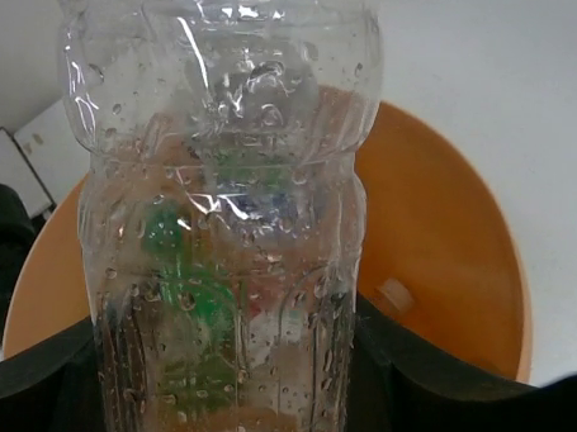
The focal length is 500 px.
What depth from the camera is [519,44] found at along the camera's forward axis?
56.4cm

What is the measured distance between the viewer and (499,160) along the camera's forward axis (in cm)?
49.6

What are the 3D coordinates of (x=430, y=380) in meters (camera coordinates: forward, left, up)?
(0.074, -0.021, -0.024)

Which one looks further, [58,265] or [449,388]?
[58,265]

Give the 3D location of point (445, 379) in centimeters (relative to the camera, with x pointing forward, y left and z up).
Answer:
(7.5, -2.3, -2.4)

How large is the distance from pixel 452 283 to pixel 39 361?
23.9cm

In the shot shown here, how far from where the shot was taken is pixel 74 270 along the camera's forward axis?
0.278 m

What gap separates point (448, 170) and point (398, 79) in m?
0.373

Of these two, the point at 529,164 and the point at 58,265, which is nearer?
the point at 58,265

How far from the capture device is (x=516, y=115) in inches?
20.38

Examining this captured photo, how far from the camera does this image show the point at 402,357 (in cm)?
8.5

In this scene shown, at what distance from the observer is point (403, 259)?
326 mm

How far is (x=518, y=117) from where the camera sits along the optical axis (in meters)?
0.516

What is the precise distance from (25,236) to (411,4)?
52.4 centimetres

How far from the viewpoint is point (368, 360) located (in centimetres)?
9.2

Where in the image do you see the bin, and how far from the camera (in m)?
(448, 233), 0.260 m

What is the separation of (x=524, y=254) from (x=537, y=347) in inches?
3.24
